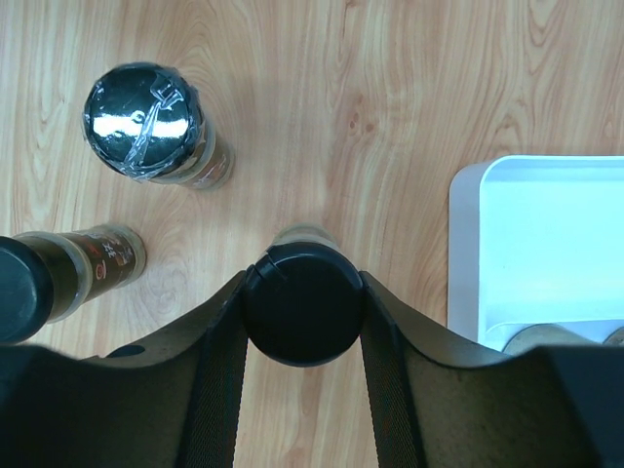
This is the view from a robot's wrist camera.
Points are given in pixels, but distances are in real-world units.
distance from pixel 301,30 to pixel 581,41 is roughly 18.6 cm
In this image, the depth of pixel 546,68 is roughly 24.7 cm.
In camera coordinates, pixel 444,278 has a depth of 25.2 cm.
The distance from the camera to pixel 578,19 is 24.6 cm.
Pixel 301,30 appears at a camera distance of 23.4 cm.
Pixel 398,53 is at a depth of 23.9 cm.
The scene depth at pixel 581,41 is 24.7 cm.
